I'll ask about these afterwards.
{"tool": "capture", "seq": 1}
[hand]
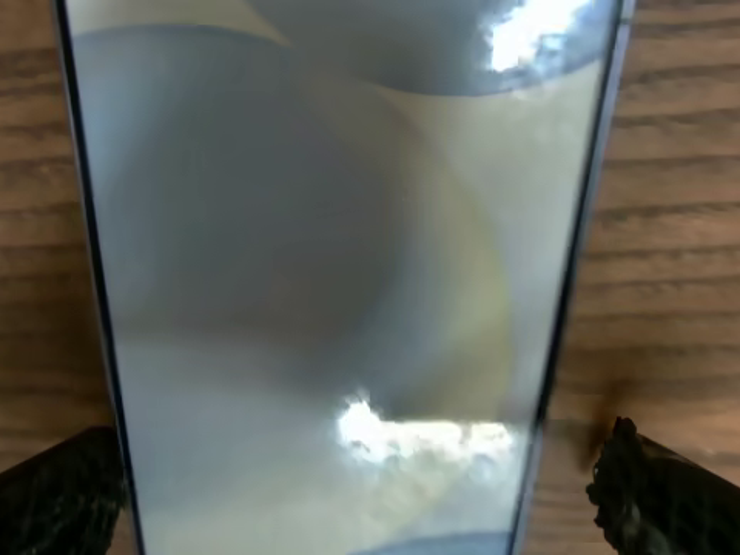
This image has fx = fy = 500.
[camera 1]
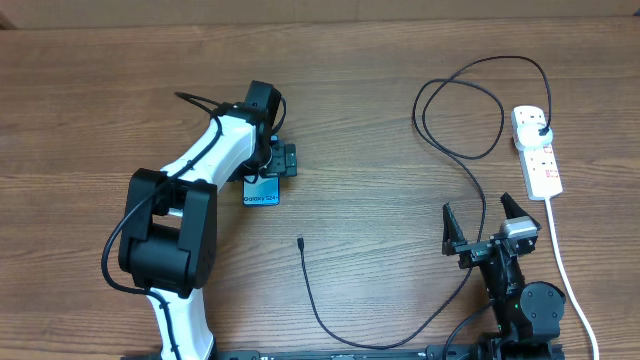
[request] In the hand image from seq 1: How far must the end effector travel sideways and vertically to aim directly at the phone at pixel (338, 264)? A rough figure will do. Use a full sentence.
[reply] Lining the jaws up with the phone at pixel (338, 264) requires a translation of 0.00 m left and 0.04 m up.
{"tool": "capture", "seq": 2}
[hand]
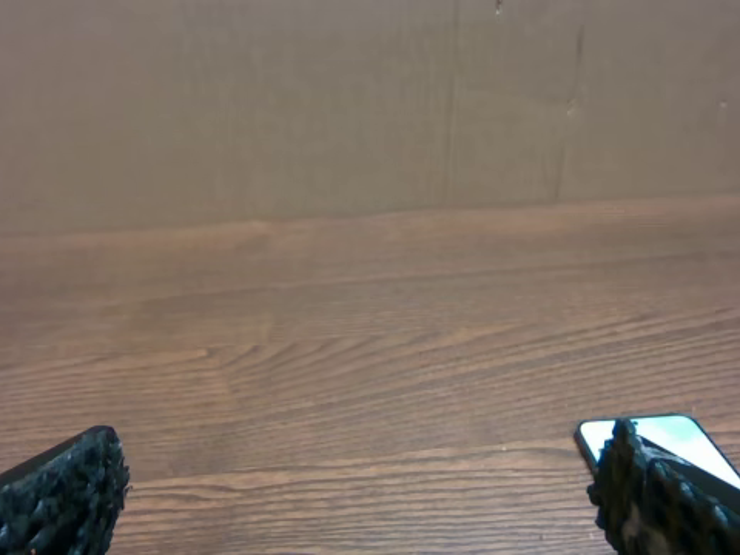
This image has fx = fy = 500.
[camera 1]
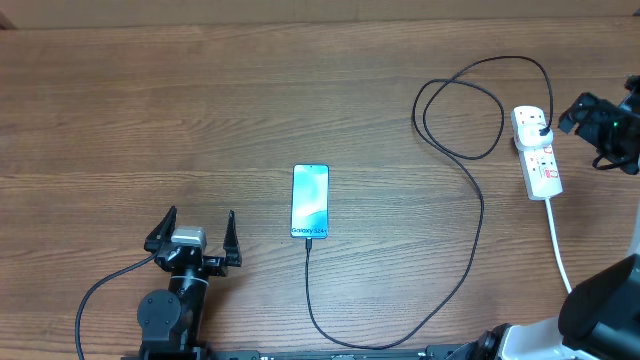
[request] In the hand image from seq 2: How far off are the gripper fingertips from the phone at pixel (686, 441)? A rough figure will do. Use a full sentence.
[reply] Distance from the claw tips to the phone at pixel (686, 441) is estimated at 0.28 m.
